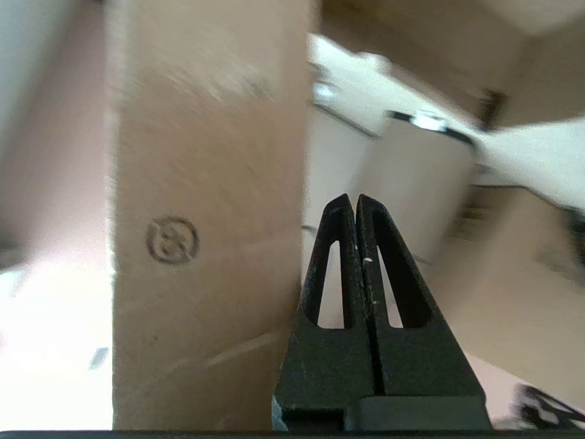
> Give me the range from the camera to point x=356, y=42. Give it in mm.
440 mm.
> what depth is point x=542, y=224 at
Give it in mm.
It's roughly 864 mm from the lens.
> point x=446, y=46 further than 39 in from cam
No
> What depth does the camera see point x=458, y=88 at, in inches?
17.9 in or so.
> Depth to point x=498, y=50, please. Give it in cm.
Estimated at 44.1 cm.
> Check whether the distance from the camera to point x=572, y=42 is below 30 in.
Yes
